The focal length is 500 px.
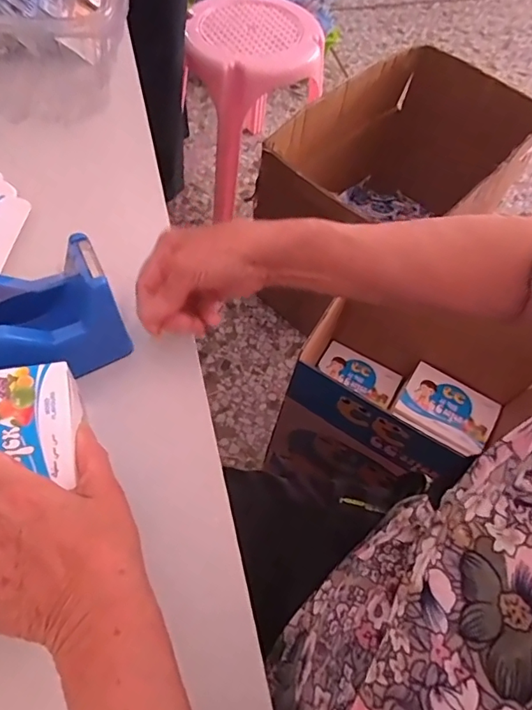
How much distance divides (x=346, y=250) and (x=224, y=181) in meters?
0.972

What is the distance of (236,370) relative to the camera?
1147mm

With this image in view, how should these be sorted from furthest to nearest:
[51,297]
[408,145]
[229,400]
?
[408,145]
[229,400]
[51,297]

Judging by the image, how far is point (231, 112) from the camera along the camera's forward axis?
3.627ft

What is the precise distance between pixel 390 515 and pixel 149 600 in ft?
0.760

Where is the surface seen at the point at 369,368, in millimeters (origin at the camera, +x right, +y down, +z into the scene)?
(184, 24, 923)

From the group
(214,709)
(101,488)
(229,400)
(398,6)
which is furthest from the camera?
(398,6)

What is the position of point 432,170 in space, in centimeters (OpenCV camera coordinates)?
(42.9, -47.9, 131.2)

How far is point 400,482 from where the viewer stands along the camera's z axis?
18.05 inches

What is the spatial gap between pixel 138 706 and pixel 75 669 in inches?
1.48

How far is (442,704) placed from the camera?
0.772ft

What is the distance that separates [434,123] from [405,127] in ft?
0.229

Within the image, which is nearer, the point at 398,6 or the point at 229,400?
the point at 229,400

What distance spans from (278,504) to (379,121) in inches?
42.91

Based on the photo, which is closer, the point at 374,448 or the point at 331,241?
the point at 331,241

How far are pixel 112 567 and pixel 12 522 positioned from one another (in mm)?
58

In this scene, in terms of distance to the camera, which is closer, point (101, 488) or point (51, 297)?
point (101, 488)

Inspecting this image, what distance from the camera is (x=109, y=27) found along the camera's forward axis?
466mm

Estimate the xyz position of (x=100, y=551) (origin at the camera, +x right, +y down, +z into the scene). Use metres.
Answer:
(-0.086, 0.101, 0.256)

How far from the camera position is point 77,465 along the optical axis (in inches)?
12.14

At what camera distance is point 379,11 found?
6.658ft

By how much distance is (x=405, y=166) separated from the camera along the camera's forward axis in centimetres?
133.1

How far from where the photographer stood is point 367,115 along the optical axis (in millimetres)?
1228
